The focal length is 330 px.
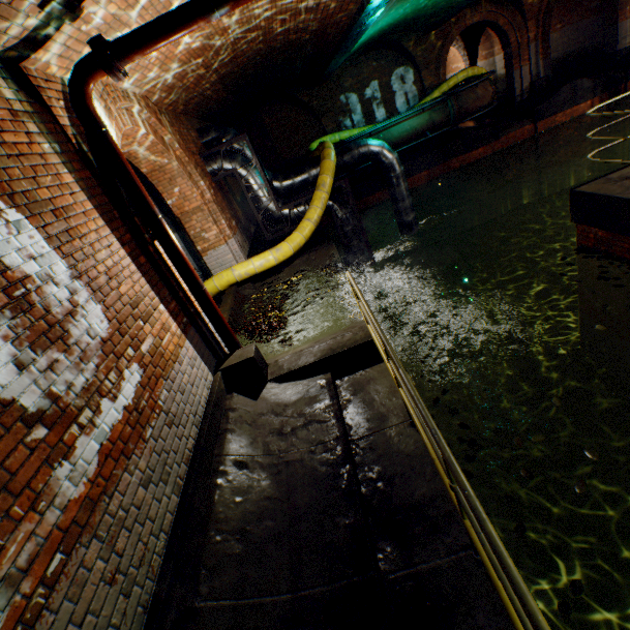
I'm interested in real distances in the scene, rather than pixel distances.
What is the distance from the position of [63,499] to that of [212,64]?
25.5 ft

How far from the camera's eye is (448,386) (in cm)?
1014

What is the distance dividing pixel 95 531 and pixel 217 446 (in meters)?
1.59

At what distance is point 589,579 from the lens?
569 centimetres

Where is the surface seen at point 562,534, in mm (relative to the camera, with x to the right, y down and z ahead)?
(4632, 4112, 6317)

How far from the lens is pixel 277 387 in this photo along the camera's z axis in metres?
4.56

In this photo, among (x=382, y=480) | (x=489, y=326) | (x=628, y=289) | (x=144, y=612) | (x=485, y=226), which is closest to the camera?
(x=144, y=612)

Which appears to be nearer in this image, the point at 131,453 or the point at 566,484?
the point at 131,453

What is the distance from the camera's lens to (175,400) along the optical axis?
3.43 metres

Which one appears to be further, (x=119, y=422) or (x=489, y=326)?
(x=489, y=326)

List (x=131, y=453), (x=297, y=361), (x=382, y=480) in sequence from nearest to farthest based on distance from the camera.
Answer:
(x=131, y=453) → (x=382, y=480) → (x=297, y=361)

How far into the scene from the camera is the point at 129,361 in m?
3.00

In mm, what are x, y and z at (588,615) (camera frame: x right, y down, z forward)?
(4299, 4725, 5332)

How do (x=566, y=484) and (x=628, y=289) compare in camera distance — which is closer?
(x=628, y=289)

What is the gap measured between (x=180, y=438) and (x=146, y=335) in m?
1.08

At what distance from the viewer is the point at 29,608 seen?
5.37 feet

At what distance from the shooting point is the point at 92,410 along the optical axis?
2.42 metres

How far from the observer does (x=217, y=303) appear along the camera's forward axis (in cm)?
869

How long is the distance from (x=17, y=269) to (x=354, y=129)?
14.1 metres

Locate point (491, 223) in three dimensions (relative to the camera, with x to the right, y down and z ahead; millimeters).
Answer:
(8901, -4583, 16670)

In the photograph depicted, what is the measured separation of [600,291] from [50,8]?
947 centimetres

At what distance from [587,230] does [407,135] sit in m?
8.38

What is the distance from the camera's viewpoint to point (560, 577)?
19.0ft
